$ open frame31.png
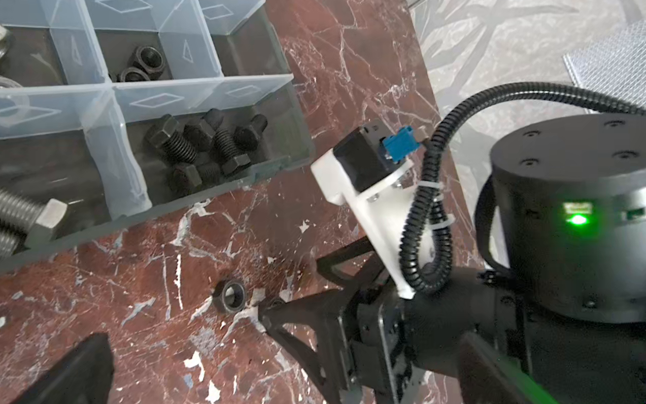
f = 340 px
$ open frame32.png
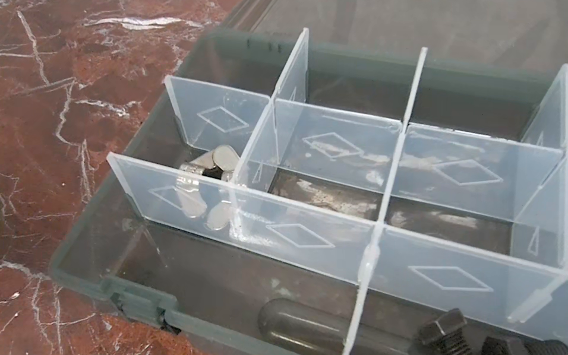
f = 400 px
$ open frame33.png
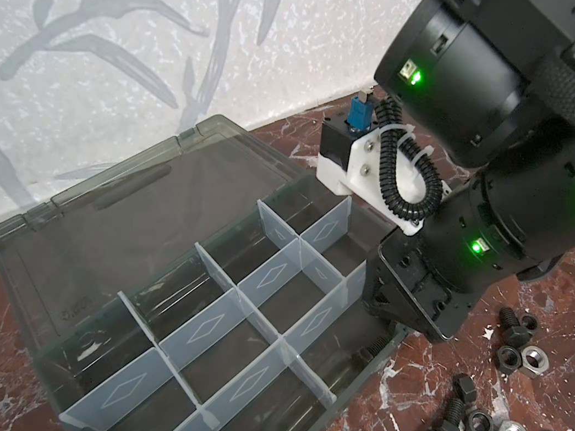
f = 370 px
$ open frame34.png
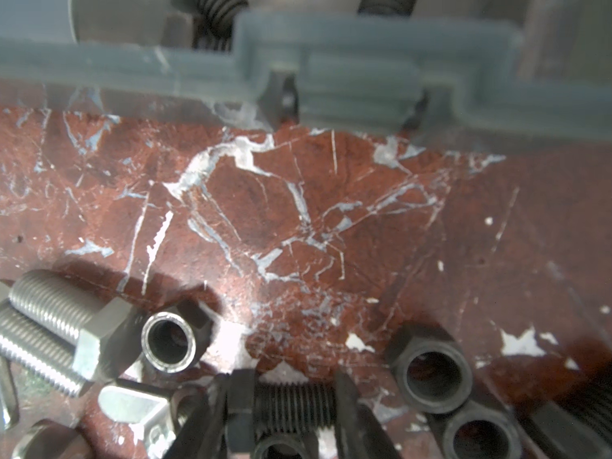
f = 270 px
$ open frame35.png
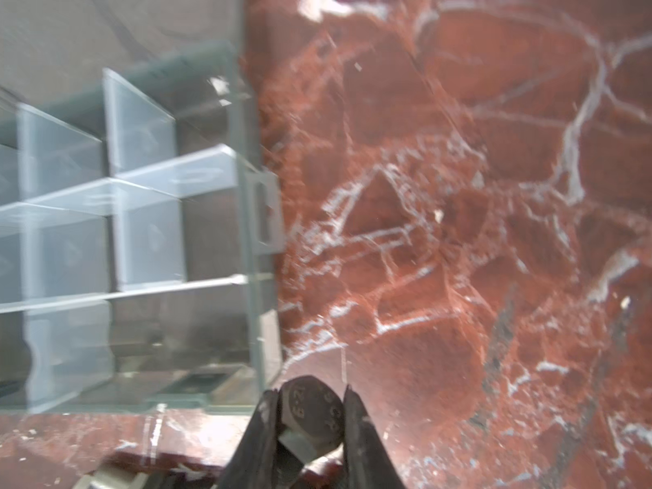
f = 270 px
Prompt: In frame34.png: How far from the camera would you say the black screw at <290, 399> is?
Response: Maybe 90 mm.

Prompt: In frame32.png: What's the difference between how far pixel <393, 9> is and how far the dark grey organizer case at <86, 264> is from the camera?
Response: Pixel <393, 9> is farther by 182 mm.

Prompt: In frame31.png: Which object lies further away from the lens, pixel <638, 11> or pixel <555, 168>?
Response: Probably pixel <638, 11>.

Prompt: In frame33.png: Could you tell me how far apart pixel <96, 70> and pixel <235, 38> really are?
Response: About 165 mm apart.

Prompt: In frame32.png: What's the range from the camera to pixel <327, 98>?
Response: Close to 309 mm.

